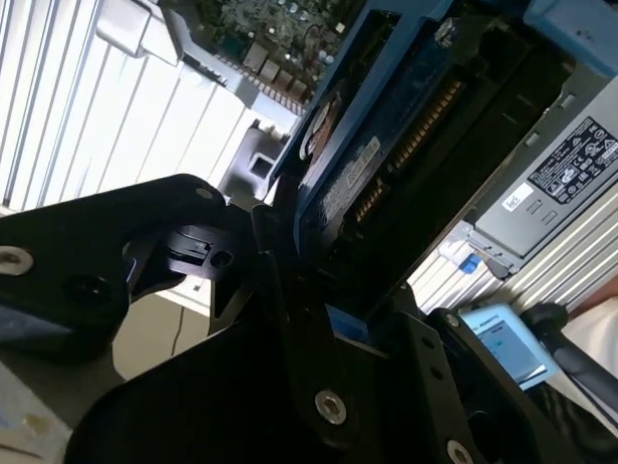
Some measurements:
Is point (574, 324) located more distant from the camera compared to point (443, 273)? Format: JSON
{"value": true}
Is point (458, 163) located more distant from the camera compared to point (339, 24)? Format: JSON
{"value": false}
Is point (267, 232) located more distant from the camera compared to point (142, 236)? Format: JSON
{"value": true}
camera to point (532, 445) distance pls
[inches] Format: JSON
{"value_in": 3.2}
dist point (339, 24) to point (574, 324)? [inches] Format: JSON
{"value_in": 28.1}
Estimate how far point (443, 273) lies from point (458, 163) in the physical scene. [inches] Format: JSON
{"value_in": 21.2}
